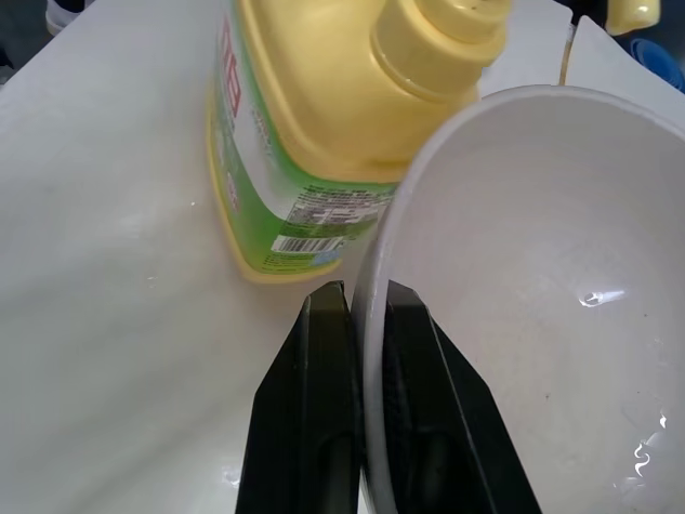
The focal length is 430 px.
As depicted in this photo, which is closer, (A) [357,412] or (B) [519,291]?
(A) [357,412]

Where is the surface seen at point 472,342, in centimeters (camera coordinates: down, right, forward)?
(2.6, 3.9, 12.8)

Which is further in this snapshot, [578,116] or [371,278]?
[578,116]

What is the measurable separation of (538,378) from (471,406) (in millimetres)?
85

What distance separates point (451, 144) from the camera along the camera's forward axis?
0.096 metres

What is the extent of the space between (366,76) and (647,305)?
0.382 ft

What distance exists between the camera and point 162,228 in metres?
0.244

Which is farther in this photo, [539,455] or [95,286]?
[95,286]

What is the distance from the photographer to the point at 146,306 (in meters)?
0.225

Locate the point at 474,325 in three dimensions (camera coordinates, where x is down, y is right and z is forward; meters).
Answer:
(0.020, 0.040, 0.129)

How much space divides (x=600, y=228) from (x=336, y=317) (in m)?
0.104

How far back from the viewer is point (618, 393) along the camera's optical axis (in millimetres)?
138

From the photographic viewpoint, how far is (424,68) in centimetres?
11.4

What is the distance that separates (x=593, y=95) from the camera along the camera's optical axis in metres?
0.107

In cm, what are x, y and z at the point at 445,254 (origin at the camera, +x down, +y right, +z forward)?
(-0.1, 2.9, 12.2)

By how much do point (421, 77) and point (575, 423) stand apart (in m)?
0.115

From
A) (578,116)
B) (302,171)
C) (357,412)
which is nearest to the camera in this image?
(357,412)

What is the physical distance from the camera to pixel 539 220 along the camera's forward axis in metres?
0.132

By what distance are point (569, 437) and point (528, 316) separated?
40 mm

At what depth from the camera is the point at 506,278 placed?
5.20 inches

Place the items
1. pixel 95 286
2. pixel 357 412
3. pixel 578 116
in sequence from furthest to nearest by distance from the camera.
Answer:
pixel 95 286, pixel 578 116, pixel 357 412

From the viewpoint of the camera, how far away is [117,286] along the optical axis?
224 millimetres

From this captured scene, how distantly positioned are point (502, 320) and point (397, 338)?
0.076m
